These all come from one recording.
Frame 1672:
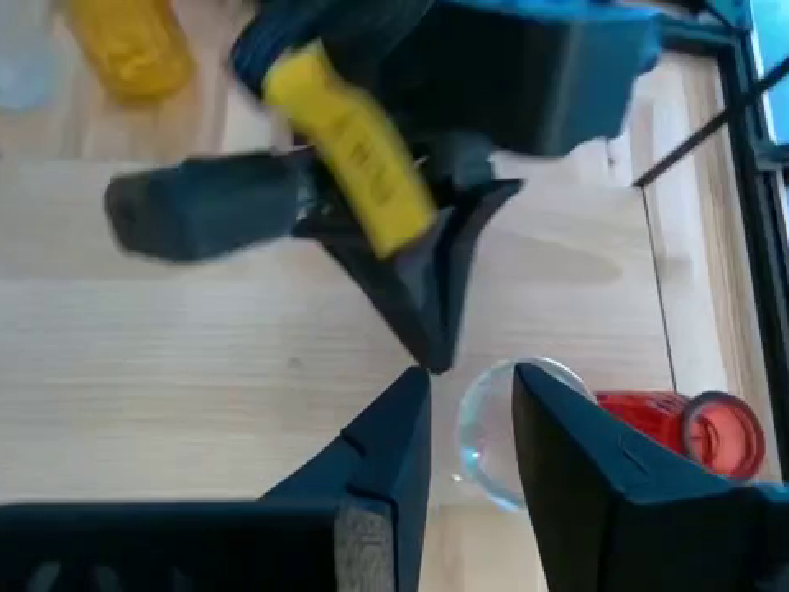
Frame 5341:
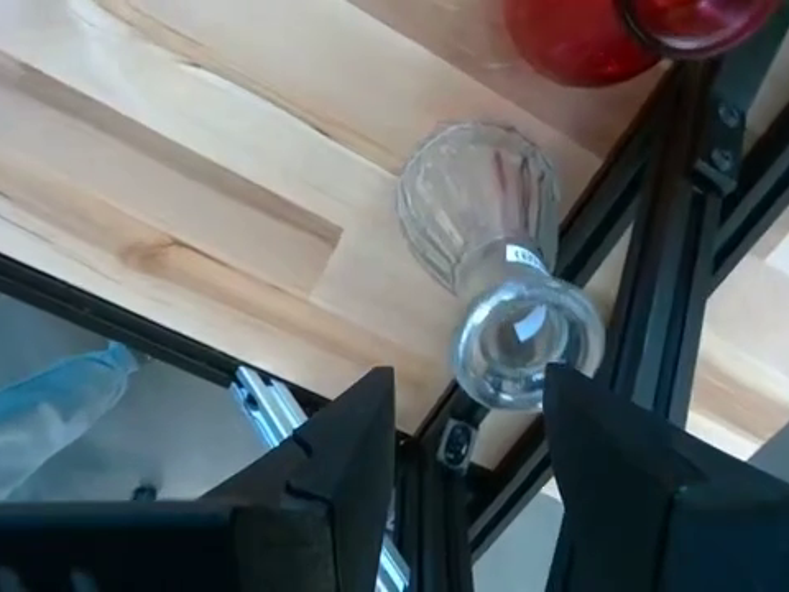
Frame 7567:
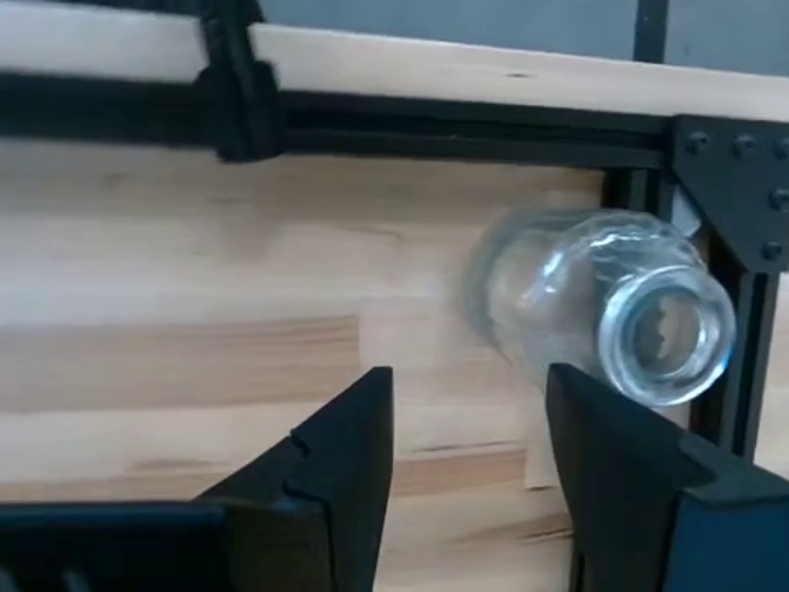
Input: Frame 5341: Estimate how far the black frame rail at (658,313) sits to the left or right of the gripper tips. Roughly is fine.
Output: 6 cm right.
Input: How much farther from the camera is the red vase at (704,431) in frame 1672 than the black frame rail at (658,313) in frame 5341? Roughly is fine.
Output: 5 cm.
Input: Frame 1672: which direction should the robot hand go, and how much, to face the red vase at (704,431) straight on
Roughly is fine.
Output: 10 cm right, then 7 cm down.
